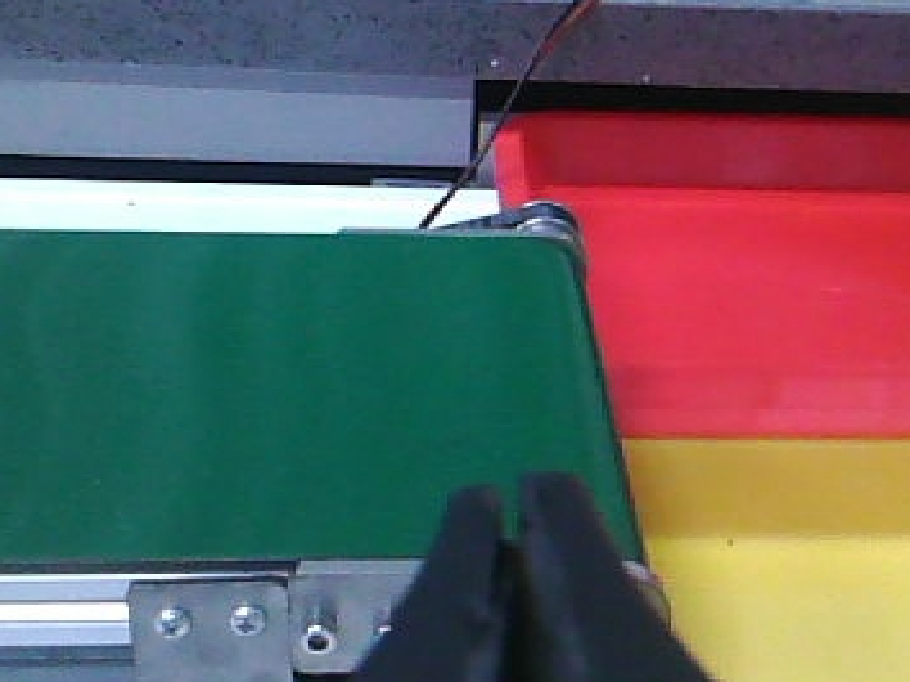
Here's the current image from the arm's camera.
The Euclidean distance from the gripper fingertips to the red tray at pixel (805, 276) is 17.0 inches.
